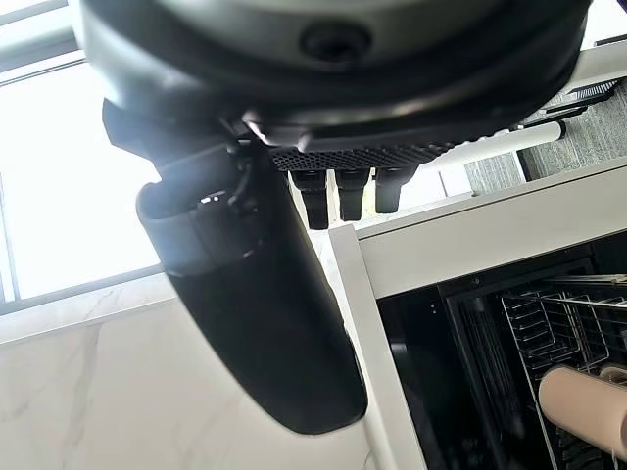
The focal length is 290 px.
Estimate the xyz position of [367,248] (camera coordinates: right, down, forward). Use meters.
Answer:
(0.087, 0.005, 0.462)

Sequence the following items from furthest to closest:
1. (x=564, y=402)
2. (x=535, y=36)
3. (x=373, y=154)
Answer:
(x=564, y=402) > (x=373, y=154) > (x=535, y=36)

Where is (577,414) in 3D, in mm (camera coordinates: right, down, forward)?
(318, 203, 348)

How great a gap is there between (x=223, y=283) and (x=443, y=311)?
46.1cm

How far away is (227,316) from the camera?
0.227ft

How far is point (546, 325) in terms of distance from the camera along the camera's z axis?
47.4cm

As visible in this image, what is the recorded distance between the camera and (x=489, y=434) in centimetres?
45.2

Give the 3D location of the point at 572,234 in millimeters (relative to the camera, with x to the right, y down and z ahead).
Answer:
(412, -17, 466)

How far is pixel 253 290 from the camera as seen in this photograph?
68 mm

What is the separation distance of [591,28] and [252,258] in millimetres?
1065

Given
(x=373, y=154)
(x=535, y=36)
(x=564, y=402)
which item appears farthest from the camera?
(x=564, y=402)

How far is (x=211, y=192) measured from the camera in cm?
6.1

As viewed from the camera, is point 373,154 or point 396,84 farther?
point 373,154

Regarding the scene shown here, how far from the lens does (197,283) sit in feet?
0.22

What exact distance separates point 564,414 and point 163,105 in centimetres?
52.0

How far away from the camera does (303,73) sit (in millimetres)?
51

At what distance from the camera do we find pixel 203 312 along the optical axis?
6.9cm

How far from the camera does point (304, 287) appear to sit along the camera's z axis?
0.07 meters

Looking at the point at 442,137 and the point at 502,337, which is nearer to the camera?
the point at 442,137

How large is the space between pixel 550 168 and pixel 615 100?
23.4 centimetres

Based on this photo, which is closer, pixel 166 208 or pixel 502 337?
pixel 166 208

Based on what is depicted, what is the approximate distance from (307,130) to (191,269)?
3.8 centimetres

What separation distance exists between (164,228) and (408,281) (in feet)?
1.45
